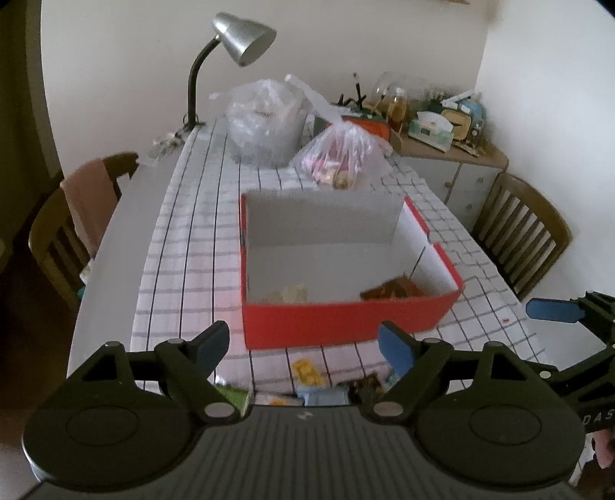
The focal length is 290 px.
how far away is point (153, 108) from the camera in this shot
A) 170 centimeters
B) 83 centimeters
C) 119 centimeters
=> B
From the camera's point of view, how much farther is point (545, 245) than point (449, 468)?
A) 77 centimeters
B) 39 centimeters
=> A
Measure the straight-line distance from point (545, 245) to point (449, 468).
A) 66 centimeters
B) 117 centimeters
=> B
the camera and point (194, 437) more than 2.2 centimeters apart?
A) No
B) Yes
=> B
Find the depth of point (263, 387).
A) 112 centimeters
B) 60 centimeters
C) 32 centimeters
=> C
